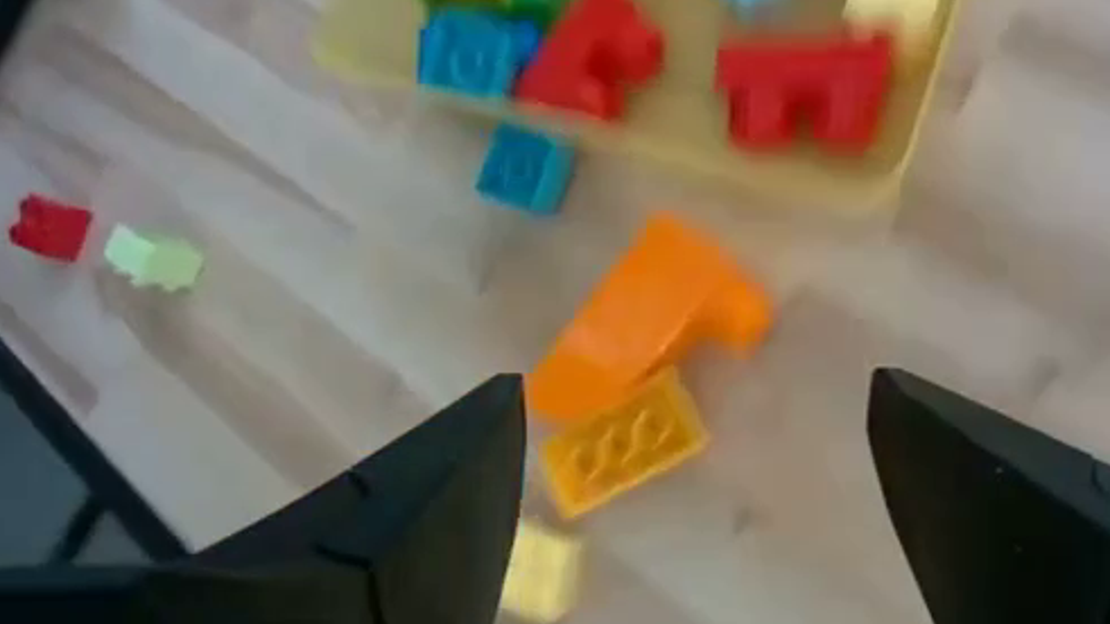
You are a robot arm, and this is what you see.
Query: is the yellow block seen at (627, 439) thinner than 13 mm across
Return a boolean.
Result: false
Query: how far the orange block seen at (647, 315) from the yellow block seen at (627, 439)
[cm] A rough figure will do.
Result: 5 cm
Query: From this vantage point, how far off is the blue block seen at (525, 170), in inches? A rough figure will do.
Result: 13 in
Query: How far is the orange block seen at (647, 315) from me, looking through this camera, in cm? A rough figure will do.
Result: 28 cm
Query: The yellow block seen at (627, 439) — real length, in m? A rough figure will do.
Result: 0.07 m
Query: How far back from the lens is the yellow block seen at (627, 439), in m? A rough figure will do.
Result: 0.29 m
